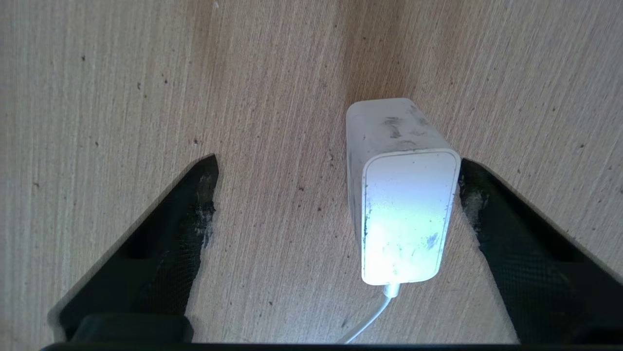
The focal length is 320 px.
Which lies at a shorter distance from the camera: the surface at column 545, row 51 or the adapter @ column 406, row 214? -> adapter @ column 406, row 214
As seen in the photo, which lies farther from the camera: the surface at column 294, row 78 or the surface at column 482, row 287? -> surface at column 482, row 287
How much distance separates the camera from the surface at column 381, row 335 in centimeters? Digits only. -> 17.9
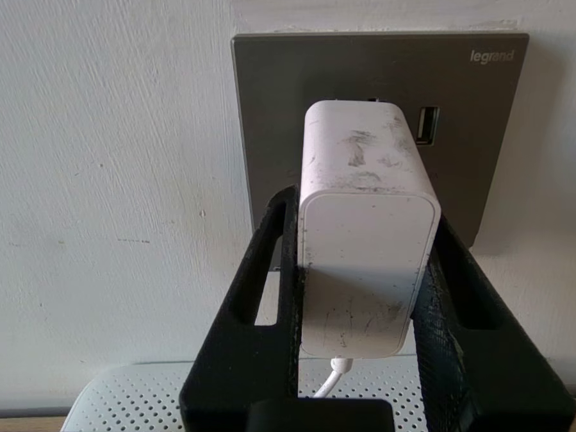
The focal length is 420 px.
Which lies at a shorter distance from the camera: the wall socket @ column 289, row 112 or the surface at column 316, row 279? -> surface at column 316, row 279
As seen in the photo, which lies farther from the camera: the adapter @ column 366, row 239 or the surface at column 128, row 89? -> surface at column 128, row 89
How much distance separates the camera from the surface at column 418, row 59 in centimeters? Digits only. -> 13.1
